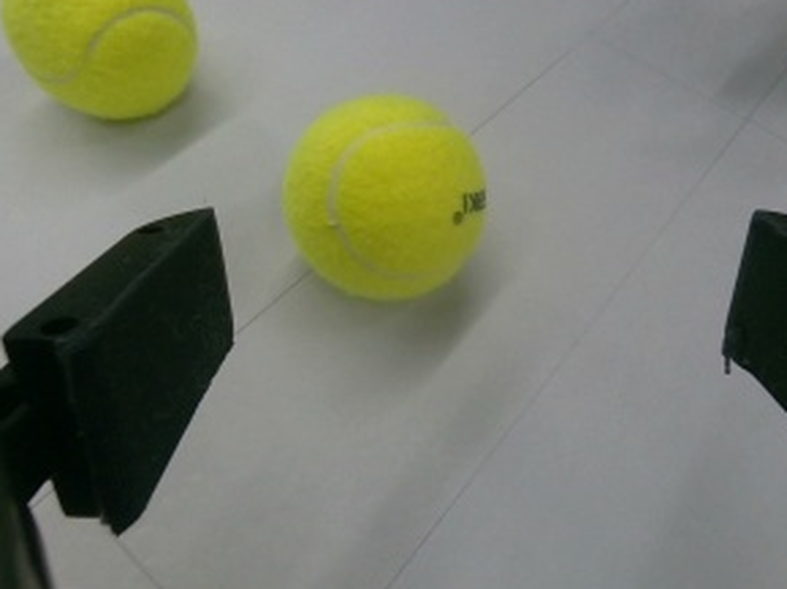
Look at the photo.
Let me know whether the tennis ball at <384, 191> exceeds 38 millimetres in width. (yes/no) Yes.
